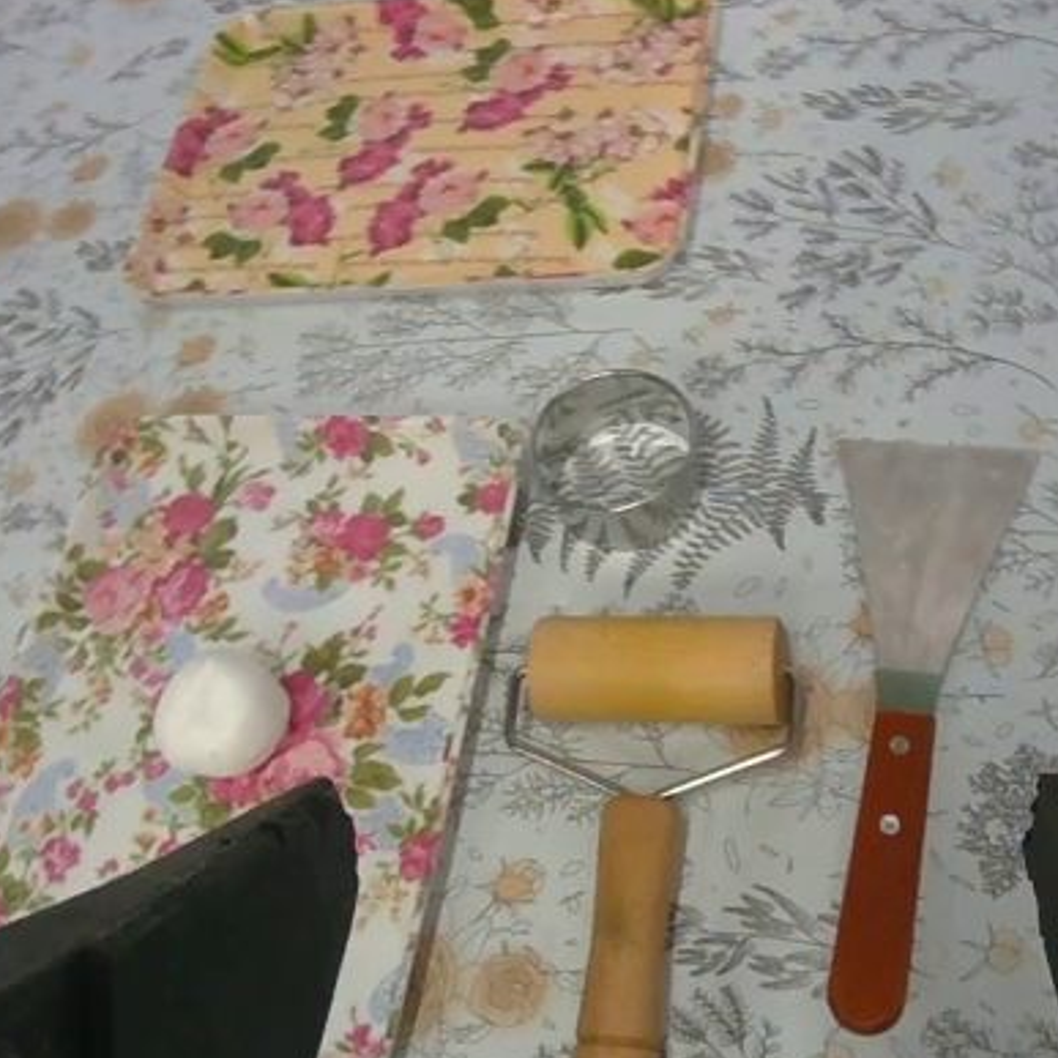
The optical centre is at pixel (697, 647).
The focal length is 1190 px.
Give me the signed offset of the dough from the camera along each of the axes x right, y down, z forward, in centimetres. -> [-18.4, 2.4, 45.7]
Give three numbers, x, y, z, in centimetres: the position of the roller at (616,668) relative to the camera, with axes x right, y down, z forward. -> [-3.0, 0.8, 43.5]
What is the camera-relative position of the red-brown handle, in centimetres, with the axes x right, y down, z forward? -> [6.9, 6.0, 41.8]
